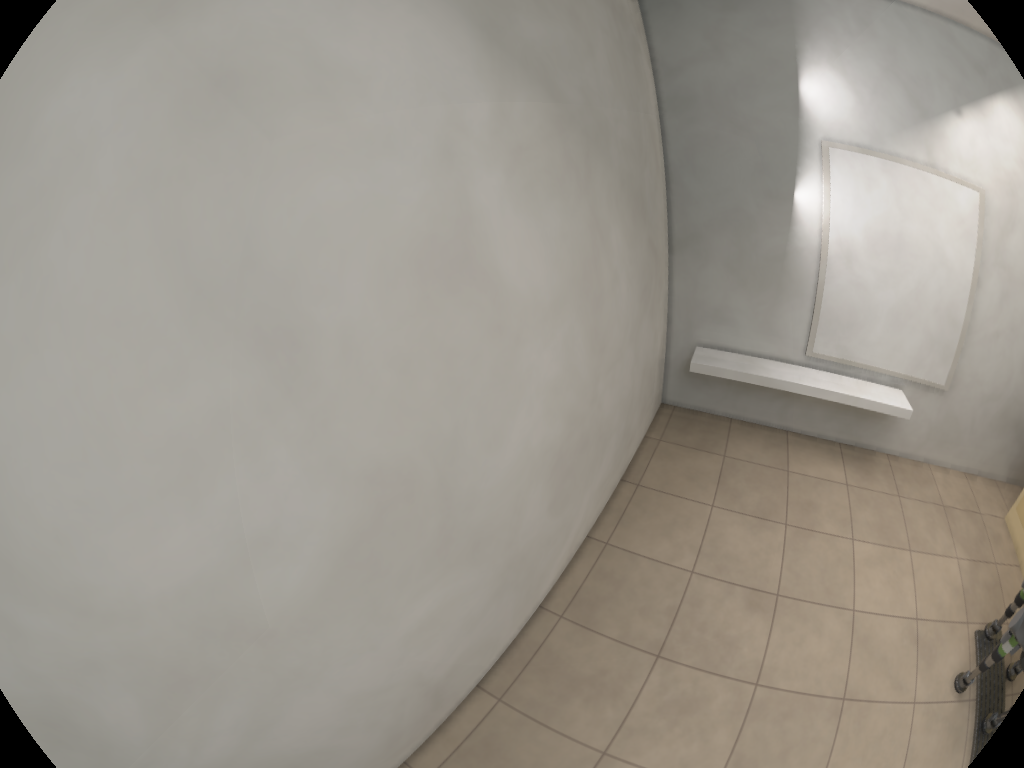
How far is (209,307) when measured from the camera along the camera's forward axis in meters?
0.273

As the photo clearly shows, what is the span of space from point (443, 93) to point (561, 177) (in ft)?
1.323

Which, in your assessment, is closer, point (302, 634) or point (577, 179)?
point (302, 634)

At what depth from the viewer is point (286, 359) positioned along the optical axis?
0.363 meters

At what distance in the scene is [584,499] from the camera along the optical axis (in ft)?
4.361

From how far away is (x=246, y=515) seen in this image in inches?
13.23

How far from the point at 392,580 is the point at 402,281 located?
1.686 feet

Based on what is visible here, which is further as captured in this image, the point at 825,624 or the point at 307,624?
the point at 825,624

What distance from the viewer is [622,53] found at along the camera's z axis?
3.176 ft

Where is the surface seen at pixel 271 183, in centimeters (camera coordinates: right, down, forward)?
(-26.7, -22.3, 29.2)

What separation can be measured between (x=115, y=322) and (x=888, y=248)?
2495 mm

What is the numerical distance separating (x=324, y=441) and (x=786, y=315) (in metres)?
2.134

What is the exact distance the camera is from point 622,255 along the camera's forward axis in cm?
118.9

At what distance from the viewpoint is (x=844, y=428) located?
153.3 centimetres

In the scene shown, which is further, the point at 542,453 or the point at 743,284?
the point at 743,284

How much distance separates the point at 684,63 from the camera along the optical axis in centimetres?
118.6

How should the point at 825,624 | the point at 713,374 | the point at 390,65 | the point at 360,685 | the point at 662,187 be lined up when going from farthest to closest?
the point at 713,374 > the point at 662,187 > the point at 825,624 > the point at 360,685 > the point at 390,65

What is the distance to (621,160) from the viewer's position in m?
1.066

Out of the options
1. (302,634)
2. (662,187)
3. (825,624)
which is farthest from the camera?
(662,187)

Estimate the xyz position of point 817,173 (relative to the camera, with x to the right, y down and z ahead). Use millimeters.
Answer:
(1515, -1044, 1097)

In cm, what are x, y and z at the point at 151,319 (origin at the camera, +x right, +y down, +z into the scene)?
(-35.3, -6.3, 22.0)

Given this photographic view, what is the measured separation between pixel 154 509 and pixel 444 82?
0.715 meters

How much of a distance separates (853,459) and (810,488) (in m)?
0.492
